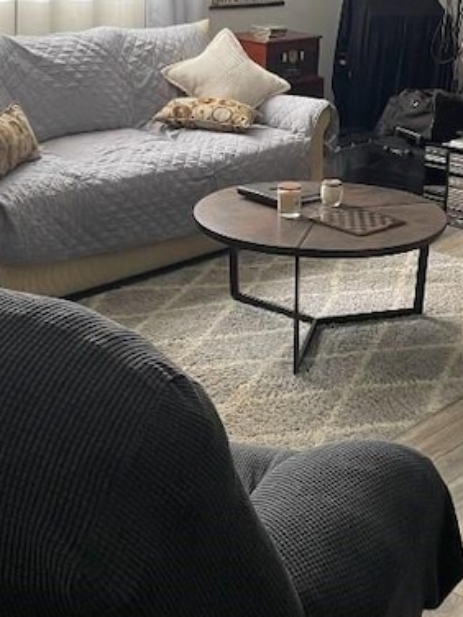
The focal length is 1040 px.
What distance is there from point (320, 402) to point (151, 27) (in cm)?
257

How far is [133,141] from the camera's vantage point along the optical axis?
14.0 ft

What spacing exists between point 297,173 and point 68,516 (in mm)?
3764

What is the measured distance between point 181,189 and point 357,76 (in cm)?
200

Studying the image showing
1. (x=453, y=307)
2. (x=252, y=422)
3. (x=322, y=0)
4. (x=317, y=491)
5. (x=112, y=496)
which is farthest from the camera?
(x=322, y=0)

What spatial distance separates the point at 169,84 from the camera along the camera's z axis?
4680 millimetres

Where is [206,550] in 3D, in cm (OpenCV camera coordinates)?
(-2, 19, 87)

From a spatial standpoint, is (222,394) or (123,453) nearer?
(123,453)

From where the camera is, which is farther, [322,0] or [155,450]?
[322,0]

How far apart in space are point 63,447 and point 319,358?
2.61 m

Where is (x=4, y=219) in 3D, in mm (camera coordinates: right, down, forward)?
(-756, -301, 3501)

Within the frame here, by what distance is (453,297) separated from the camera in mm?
3884

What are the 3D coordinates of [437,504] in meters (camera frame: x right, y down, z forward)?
(0.29, 0.27, 1.52)

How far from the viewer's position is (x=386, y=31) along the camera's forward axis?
549 centimetres

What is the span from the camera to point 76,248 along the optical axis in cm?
371

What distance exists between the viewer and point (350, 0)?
18.1 ft

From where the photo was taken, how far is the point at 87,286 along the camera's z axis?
12.8 ft

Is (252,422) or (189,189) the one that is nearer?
(252,422)

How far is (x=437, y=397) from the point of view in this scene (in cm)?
310

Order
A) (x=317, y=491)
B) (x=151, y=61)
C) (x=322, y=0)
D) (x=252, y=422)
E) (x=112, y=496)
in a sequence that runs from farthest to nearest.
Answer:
1. (x=322, y=0)
2. (x=151, y=61)
3. (x=252, y=422)
4. (x=317, y=491)
5. (x=112, y=496)

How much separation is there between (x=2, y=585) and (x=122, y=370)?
0.59ft

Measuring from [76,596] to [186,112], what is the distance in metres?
3.80

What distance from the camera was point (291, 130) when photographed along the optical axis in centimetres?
452
